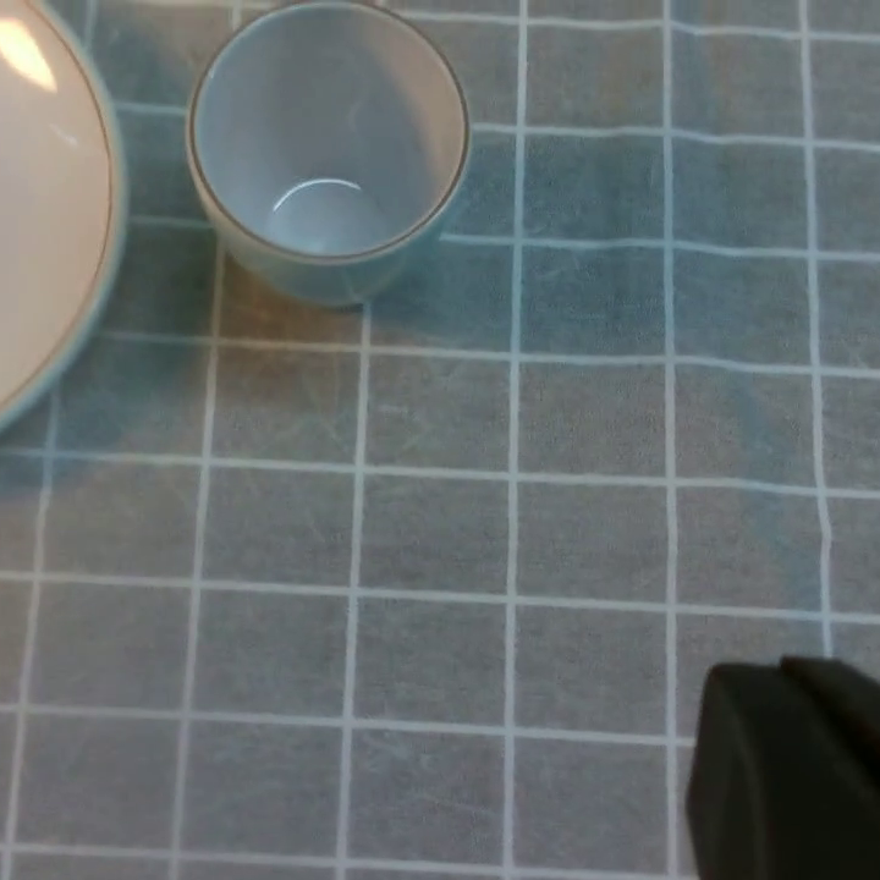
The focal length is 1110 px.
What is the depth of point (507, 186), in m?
0.369
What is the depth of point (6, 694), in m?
0.332
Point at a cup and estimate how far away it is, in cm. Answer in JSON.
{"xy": [325, 146], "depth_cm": 35.3}
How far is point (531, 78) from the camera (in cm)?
37.6
